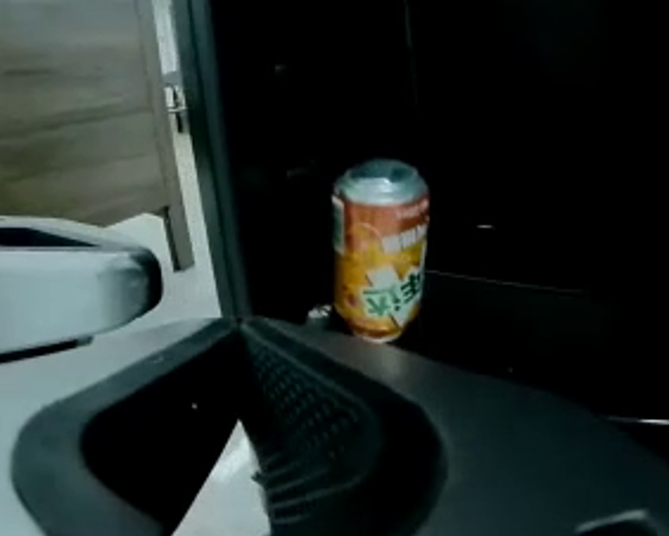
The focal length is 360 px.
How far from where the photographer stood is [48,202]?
60.0 centimetres

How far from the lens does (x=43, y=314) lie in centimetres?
8.7

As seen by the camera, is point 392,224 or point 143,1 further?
point 143,1

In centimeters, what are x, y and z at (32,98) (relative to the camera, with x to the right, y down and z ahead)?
(-60.5, -30.2, 49.9)

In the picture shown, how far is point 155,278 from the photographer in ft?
0.358

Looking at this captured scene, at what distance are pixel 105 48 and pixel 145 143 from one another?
26.3 cm

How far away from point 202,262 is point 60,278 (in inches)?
41.87

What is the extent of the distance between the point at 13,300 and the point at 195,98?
15.0 cm

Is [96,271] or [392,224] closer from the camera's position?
[96,271]

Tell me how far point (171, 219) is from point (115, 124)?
32.3cm

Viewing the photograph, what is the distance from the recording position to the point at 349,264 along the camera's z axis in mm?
244

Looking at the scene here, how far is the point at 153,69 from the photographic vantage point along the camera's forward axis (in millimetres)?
726

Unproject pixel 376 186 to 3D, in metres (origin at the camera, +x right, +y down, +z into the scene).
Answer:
(0.026, -0.048, 0.219)

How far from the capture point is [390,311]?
0.255 metres

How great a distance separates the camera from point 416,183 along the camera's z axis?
0.733 ft

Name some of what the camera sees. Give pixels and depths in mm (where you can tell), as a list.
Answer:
- open black fridge [558, 15]
- orange can [383, 247]: 229 mm

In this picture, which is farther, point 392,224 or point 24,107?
point 24,107

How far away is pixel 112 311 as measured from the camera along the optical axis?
100mm
